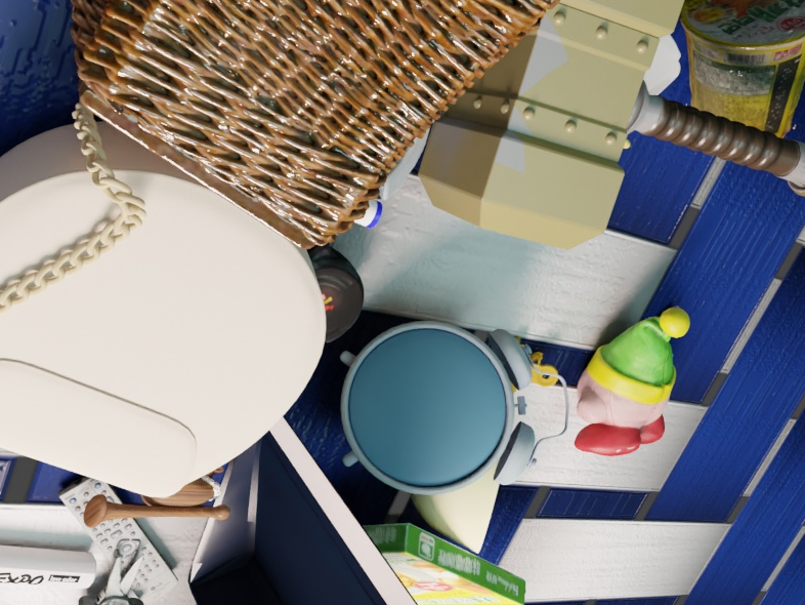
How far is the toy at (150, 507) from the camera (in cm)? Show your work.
Endpoints: (82, 516), (230, 507)
Physical size ≈ 10.2 cm
Apparent size = √((230 - 82)² + (516 - 507)²) = 148 px
Focal length ≈ 940 px
Depth = focal length × physical size / apparent size = 940 × 10.2 / 148 = 64.8 cm
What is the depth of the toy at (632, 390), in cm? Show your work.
Endpoints: (645, 318), (610, 456)
Physical size ≈ 12.3 cm
Apparent size = √((645 - 610)² + (456 - 318)²) = 142 px
Depth = focal length × physical size / apparent size = 940 × 12.3 / 142 = 81.4 cm
